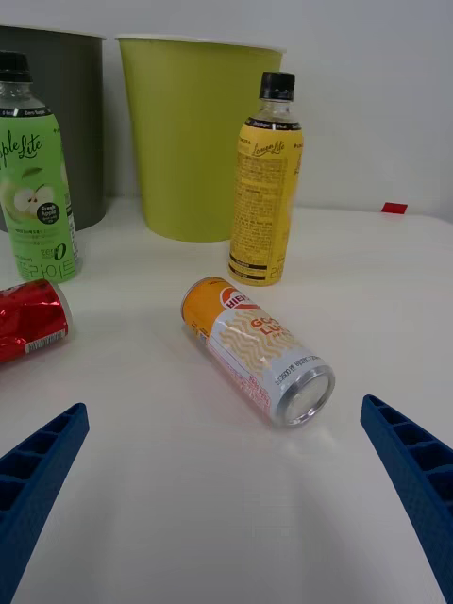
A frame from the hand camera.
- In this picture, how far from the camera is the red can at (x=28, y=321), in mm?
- around 280 mm
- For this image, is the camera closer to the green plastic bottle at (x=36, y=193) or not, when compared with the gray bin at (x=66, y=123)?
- yep
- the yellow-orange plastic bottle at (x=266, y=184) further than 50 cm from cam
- nope
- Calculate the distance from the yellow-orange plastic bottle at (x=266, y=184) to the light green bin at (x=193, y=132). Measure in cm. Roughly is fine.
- around 14 cm
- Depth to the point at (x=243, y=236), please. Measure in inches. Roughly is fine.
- around 15 in
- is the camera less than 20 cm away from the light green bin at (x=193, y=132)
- nope
